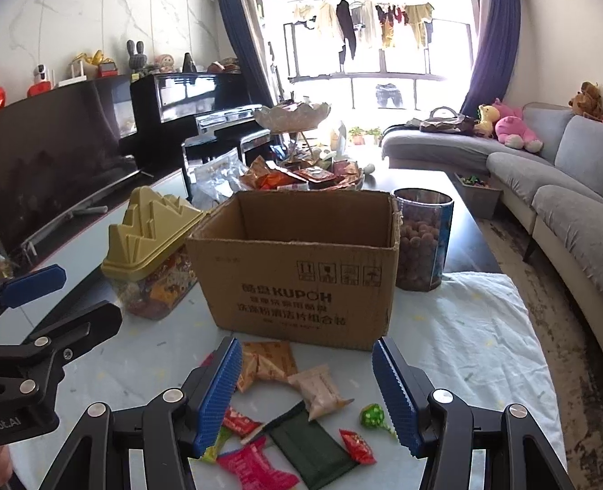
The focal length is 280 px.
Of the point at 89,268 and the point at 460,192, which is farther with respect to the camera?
the point at 460,192

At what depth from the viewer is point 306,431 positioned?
0.725 ft

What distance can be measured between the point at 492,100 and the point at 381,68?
79.38 inches

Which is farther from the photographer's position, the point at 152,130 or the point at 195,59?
the point at 195,59

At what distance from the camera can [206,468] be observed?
19.3 cm

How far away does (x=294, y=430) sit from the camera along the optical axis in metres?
0.223

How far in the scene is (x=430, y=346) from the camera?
302mm

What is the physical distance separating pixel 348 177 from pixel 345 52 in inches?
123.43

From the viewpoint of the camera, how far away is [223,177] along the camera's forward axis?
64.8 cm

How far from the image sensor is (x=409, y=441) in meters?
0.062

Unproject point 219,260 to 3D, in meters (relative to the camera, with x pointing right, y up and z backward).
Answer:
(-0.089, -0.016, -0.292)

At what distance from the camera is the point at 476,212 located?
1.439m

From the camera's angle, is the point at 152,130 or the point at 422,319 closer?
the point at 422,319

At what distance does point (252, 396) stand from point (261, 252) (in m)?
0.160

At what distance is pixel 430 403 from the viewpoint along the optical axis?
0.068m

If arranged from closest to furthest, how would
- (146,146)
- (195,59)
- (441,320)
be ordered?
(441,320) → (146,146) → (195,59)

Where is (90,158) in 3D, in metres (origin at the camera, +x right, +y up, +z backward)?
(-1.304, 0.570, -1.296)

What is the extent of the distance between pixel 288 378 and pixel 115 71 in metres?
2.008

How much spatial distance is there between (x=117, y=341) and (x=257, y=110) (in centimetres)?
54.9

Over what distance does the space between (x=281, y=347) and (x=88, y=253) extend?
4.008ft

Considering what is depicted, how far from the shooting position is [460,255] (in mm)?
476

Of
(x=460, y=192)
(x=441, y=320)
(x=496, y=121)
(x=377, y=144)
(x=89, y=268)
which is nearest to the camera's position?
(x=441, y=320)

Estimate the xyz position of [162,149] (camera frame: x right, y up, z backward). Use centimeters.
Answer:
(-93.1, 65.7, -162.9)
